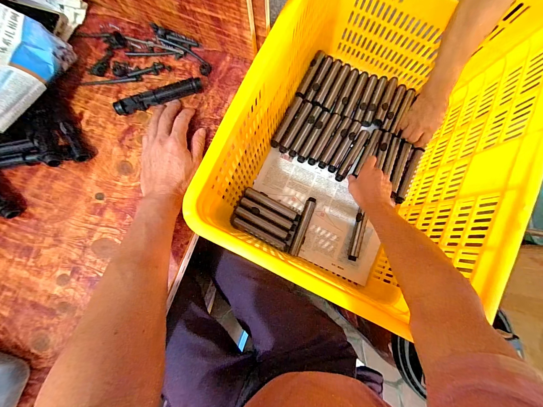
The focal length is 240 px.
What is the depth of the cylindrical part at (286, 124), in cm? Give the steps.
Edges: (300, 96), (272, 147)
Physical span ≈ 15.4 cm
Apparent span = √((300 - 272)² + (147 - 96)²) = 58 px
Depth = focal length × physical span / apparent span = 240 × 15.4 / 58 = 63.7 cm
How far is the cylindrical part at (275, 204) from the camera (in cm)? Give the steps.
Edges: (245, 190), (298, 217)
Physical span ≈ 15.2 cm
Apparent span = √((298 - 245)² + (217 - 190)²) = 59 px
Depth = focal length × physical span / apparent span = 240 × 15.2 / 59 = 61.8 cm
